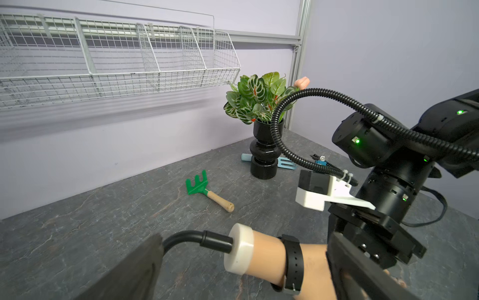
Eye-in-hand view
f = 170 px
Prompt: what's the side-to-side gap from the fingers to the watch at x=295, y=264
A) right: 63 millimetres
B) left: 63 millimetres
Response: A

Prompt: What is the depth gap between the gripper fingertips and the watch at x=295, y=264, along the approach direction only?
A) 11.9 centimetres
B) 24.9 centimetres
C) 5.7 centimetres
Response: C

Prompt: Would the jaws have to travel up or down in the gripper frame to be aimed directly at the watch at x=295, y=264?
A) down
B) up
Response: A

